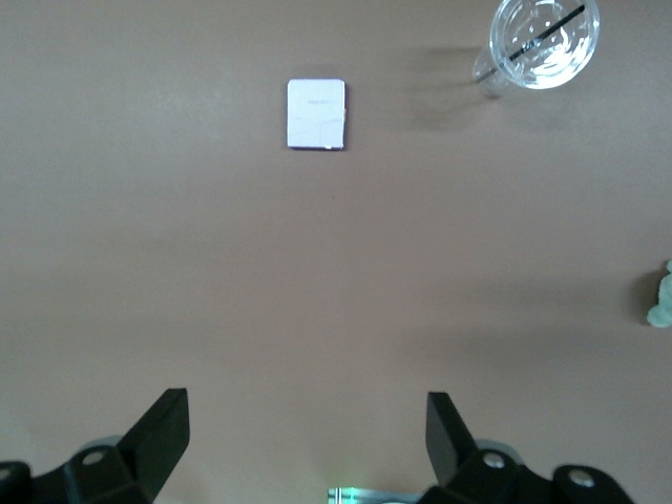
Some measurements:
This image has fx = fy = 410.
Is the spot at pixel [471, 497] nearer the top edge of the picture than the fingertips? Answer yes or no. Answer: No.
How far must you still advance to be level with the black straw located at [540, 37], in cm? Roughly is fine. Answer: 24 cm.
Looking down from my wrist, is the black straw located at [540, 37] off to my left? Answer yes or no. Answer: No.
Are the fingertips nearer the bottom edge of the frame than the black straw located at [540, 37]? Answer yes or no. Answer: Yes.
